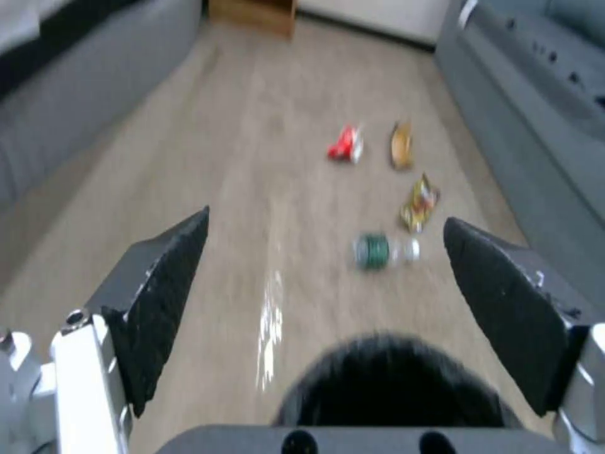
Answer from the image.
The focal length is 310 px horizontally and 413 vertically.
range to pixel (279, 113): 107.7 cm
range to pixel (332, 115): 114.4 cm
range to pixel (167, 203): 73.5 cm
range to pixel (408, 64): 162.0 cm
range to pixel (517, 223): 96.5 cm
